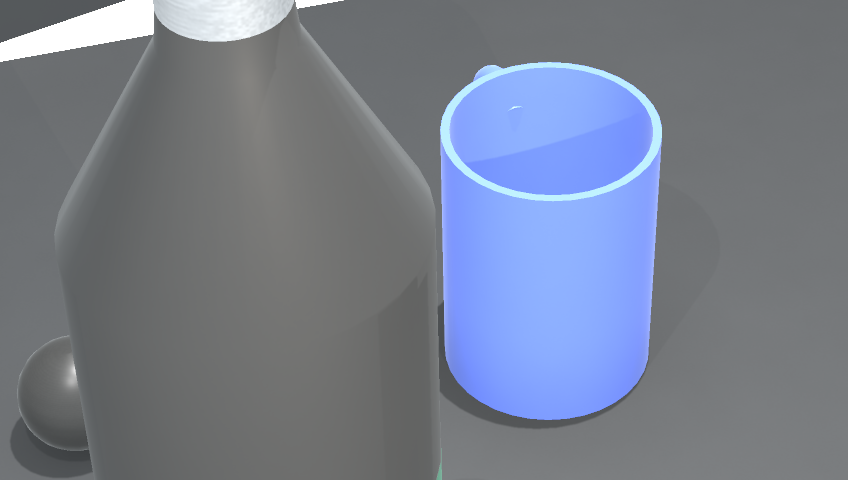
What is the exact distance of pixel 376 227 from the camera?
501mm

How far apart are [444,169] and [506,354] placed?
0.231 feet

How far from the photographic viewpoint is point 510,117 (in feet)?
2.605

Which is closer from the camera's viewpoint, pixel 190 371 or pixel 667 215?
pixel 190 371

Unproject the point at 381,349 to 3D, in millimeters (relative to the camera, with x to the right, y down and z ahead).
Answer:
(-10, 25, 509)

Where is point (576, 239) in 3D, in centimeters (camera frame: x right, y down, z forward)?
(5.0, 0.0, 74.2)

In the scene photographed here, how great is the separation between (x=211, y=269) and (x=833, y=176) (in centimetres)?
45.6

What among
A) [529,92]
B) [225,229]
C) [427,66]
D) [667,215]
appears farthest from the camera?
[427,66]

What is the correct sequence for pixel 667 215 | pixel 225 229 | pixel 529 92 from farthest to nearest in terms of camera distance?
pixel 667 215
pixel 529 92
pixel 225 229

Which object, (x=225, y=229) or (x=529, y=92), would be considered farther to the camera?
(x=529, y=92)

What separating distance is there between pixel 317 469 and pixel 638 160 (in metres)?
0.292

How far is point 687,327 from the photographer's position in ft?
2.723

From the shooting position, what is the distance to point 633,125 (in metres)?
0.778

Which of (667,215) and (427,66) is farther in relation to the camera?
(427,66)

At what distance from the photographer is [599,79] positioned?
780mm

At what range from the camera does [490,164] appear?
2.635ft

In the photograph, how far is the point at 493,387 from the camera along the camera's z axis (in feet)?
2.606

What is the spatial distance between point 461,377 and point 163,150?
0.336m

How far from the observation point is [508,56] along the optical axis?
955 mm

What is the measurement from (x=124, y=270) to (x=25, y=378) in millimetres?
288

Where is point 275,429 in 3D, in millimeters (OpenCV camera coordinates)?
(-33, 42, 508)

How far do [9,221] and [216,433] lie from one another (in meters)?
0.394

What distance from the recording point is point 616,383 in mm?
796
